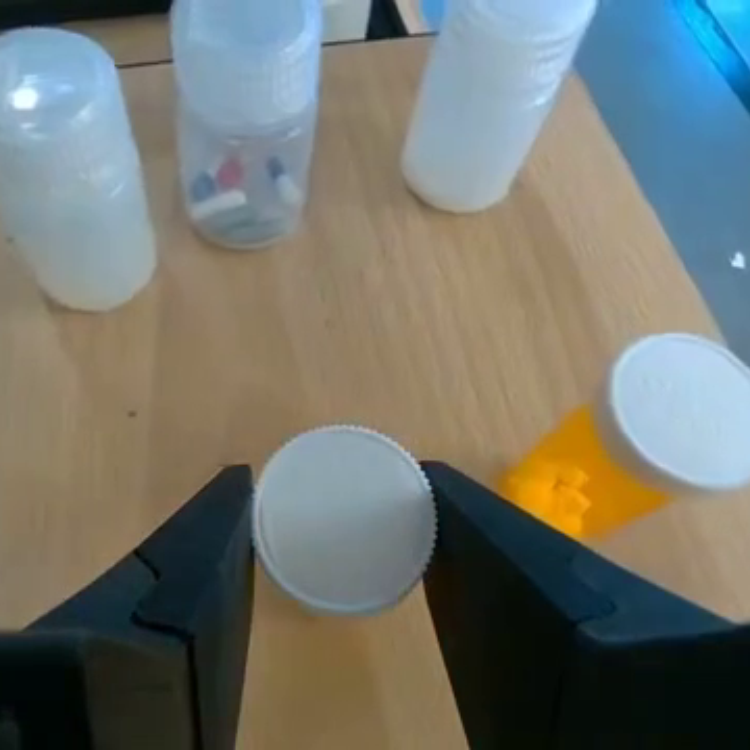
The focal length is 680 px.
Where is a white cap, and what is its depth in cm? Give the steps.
Position in the image: (344, 509)
Endpoints: (343, 426), (343, 613)
Apparent size = 613 - 426 = 187 px
True size ≈ 2.5 cm
Depth = focal length · true size / apparent size = 680 · 2.5 / 187 = 9.1 cm
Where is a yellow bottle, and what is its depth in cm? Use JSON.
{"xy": [673, 436], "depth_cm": 10.3}
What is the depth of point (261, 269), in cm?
18.1
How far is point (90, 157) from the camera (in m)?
0.136
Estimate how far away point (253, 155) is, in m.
0.156
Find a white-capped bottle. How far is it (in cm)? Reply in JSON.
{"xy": [36, 96], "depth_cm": 13.1}
